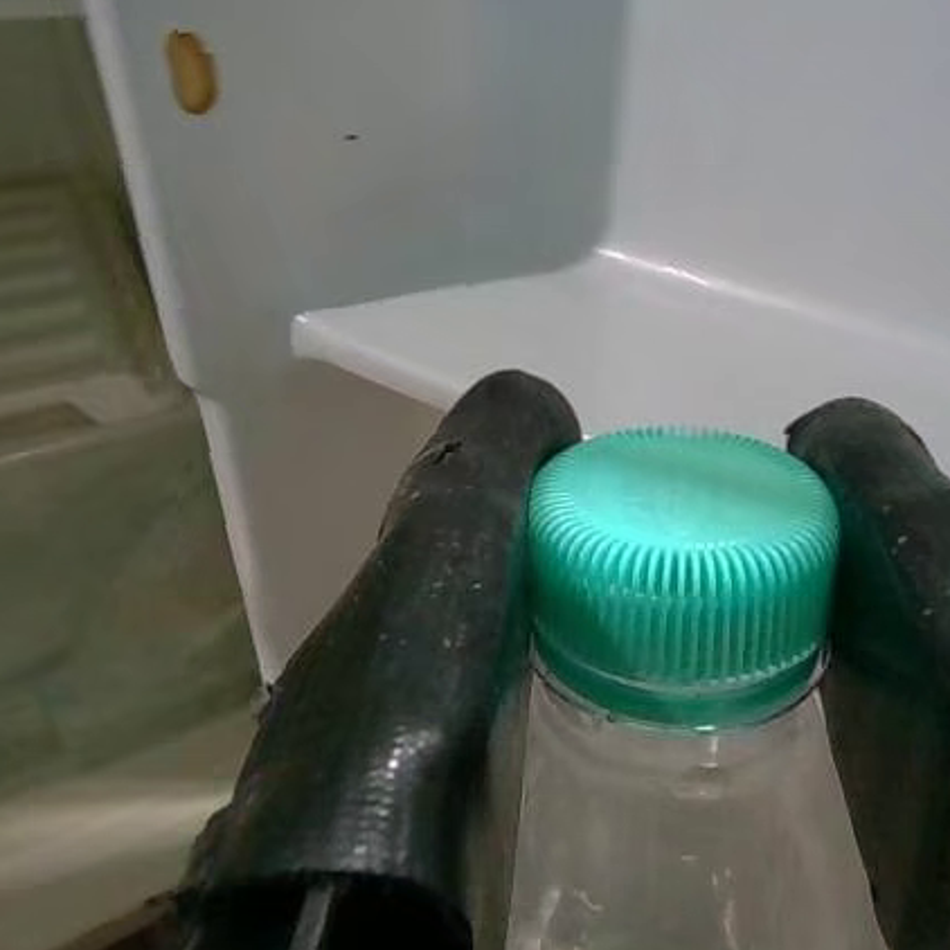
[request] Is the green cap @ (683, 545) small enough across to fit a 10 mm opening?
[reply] No
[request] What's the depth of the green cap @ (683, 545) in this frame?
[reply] 71 mm
